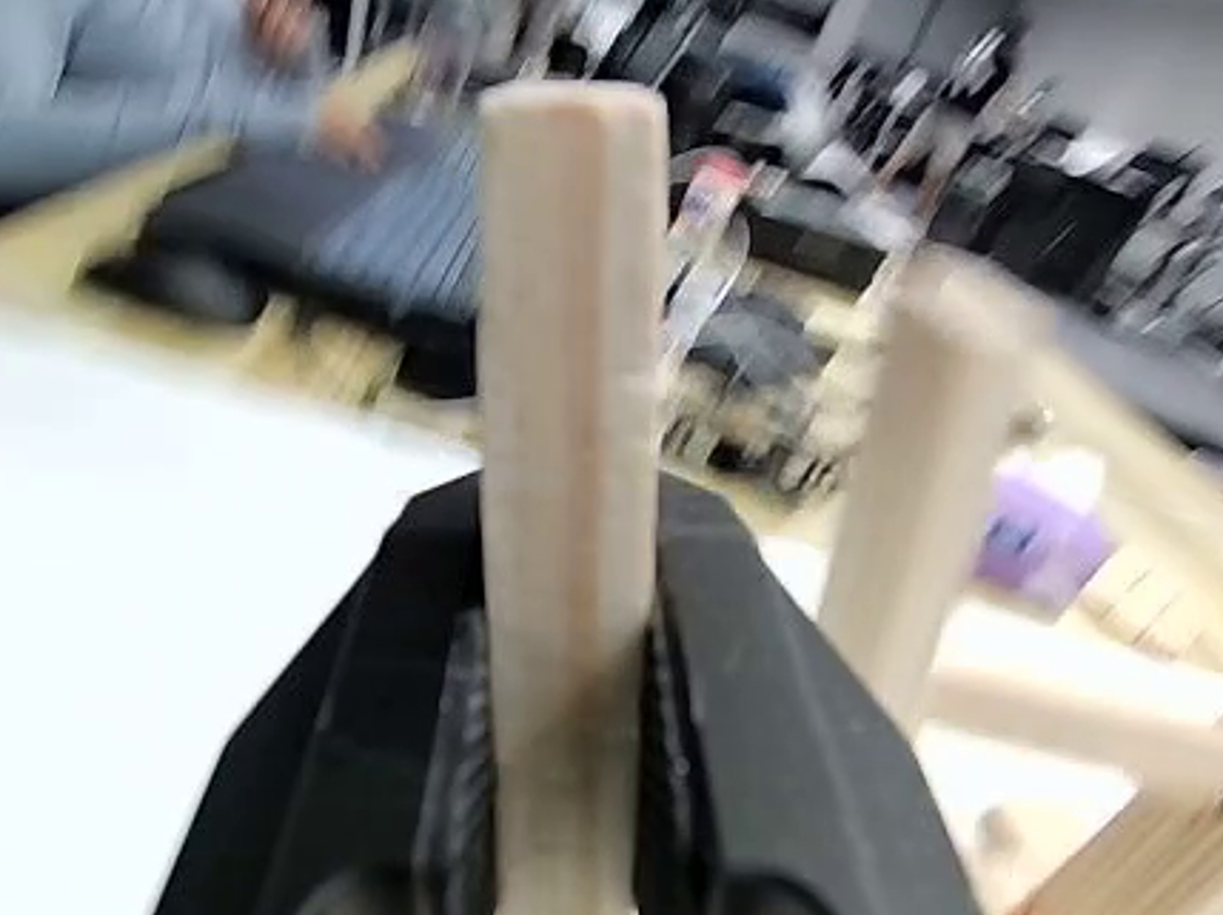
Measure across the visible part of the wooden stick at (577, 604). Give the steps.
Physical size: about 1.3 cm
Endpoints: (484, 603), (650, 605)
Size in the image = sqrt((650 - 484)^2 + (605 - 603)^2) = 166 px
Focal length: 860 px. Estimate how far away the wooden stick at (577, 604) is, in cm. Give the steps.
Depth = focal length * physical size / size in the image = 860 * 1.3 / 166 = 6.7 cm
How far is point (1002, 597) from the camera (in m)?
0.582
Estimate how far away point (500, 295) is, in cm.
6.3
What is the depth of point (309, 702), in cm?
6.2
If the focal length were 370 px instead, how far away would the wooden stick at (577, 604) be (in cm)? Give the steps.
Depth = focal length * physical size / size in the image = 370 * 1.3 / 166 = 2.9 cm
